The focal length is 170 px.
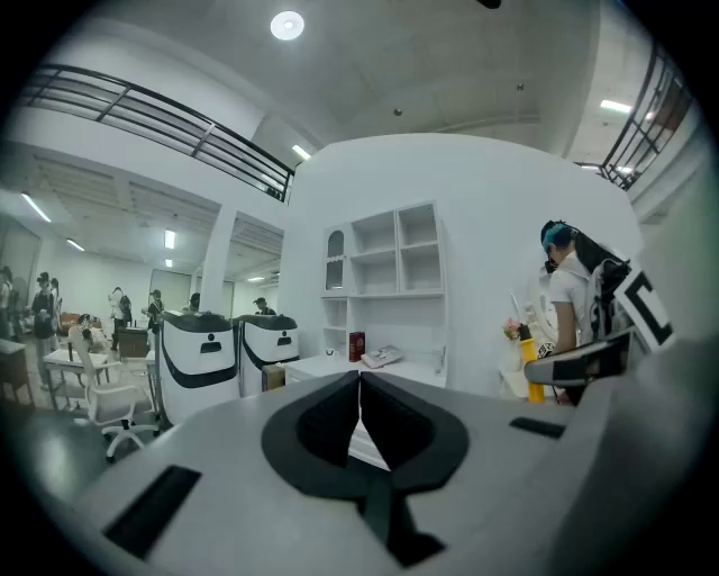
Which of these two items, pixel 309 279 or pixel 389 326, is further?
pixel 309 279

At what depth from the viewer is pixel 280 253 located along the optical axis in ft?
11.878

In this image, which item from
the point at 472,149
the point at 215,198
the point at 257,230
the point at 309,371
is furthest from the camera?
the point at 257,230

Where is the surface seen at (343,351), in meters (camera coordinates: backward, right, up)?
(-1.551, -0.140, -0.614)

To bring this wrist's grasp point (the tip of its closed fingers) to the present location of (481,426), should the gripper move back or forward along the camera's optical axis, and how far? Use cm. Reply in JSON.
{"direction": "back", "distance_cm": 6.7}

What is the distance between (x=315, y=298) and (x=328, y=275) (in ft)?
1.751

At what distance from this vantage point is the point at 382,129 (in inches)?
113.10

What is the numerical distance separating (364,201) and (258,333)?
166.6cm

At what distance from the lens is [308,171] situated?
2430mm

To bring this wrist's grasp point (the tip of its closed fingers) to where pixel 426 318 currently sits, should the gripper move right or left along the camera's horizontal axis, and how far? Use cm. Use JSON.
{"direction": "right", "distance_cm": 50.9}

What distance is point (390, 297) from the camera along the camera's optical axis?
126.6 centimetres

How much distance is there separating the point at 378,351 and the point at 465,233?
113.2 cm

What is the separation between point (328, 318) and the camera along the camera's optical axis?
1500 millimetres

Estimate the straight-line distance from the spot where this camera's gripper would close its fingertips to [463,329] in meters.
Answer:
1.237

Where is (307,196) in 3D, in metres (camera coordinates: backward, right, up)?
(-2.293, -0.752, 1.348)

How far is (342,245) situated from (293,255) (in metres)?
1.091

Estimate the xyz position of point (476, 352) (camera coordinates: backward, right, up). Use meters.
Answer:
(-0.997, 0.826, -0.456)

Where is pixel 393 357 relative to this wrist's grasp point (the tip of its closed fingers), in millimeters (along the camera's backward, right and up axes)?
(-1040, 248, -449)

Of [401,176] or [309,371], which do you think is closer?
[309,371]

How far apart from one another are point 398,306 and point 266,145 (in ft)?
13.129

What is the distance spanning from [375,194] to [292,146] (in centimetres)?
313.3

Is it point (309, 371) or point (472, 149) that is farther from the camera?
point (472, 149)

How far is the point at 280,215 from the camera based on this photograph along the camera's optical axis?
2387mm

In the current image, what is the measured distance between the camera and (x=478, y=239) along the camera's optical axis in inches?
42.87

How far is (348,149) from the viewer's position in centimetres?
200.1

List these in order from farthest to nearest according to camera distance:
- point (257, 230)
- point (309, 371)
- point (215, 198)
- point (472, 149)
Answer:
point (257, 230) > point (215, 198) > point (472, 149) > point (309, 371)

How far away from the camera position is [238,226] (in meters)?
2.402
